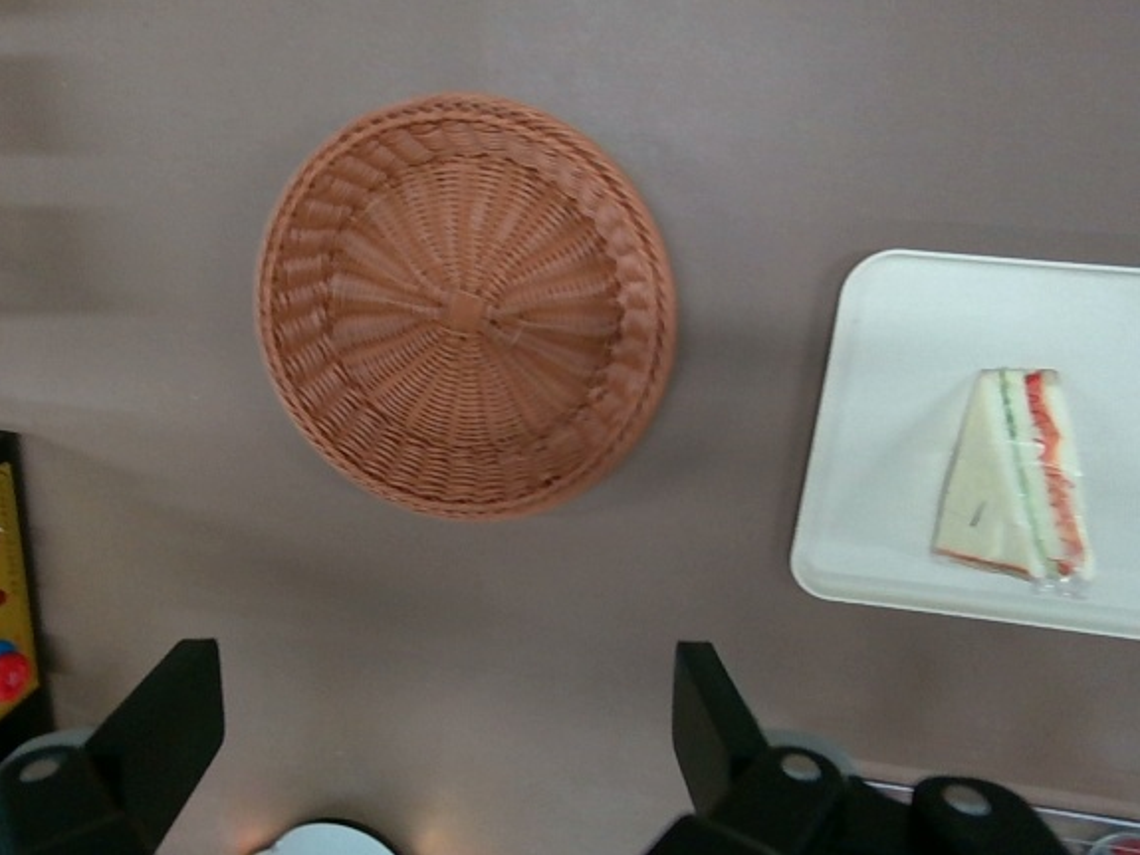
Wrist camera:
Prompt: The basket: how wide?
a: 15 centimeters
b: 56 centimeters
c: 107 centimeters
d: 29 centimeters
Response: d

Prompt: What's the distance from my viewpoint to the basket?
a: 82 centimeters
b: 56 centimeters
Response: b

